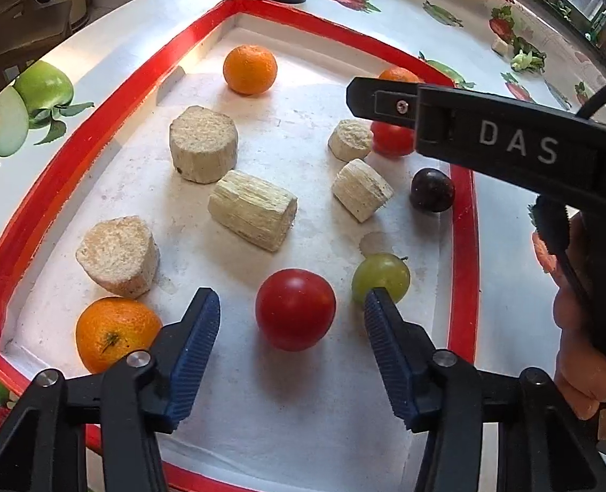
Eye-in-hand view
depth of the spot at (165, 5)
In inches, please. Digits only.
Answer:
8.3
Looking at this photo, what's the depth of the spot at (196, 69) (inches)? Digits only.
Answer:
7.8
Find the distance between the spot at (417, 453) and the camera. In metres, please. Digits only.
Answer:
0.130
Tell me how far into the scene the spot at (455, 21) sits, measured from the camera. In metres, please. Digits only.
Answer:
0.414
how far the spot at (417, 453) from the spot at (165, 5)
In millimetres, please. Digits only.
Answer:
363
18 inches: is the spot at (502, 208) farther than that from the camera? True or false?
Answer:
False
